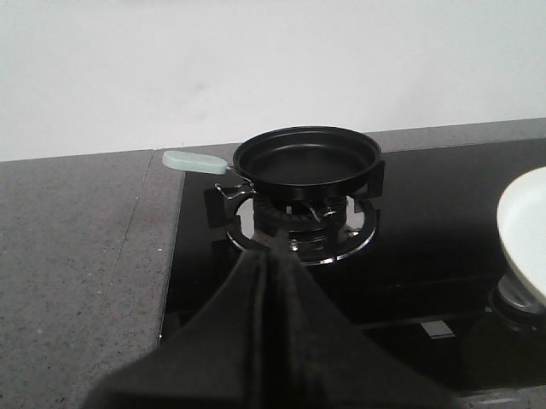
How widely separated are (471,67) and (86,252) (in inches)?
26.44

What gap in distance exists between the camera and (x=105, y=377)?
1.078 ft

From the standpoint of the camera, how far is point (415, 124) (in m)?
0.78

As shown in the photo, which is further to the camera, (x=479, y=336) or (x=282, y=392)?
(x=479, y=336)

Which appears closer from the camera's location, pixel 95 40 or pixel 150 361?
pixel 150 361

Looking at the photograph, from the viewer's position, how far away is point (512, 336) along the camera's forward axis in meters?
0.34

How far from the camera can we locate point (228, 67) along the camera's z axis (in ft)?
2.23

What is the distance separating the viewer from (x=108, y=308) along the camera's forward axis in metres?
0.40

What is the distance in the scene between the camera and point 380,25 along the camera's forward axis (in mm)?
676

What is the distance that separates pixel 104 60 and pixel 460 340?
60.5cm

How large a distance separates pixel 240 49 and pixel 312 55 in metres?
0.12

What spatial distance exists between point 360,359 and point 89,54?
68.5 centimetres

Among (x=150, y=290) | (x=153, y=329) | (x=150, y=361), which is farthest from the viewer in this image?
(x=150, y=290)

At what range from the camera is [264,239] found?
0.46 meters

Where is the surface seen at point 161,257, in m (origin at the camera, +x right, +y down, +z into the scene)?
(-0.124, 0.080, 0.462)

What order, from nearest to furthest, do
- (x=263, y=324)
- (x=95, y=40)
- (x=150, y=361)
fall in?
(x=150, y=361), (x=263, y=324), (x=95, y=40)

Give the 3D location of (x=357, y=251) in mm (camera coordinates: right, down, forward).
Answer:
(89, 71, 448)

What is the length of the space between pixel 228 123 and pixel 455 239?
0.42 metres

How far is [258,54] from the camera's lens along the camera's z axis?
67.6 centimetres

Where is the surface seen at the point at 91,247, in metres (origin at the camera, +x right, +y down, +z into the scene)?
(-0.209, 0.071, 0.485)

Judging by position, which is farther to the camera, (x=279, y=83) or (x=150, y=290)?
(x=279, y=83)

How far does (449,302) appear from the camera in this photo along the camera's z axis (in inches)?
14.97

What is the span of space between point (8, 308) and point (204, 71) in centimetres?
43.2
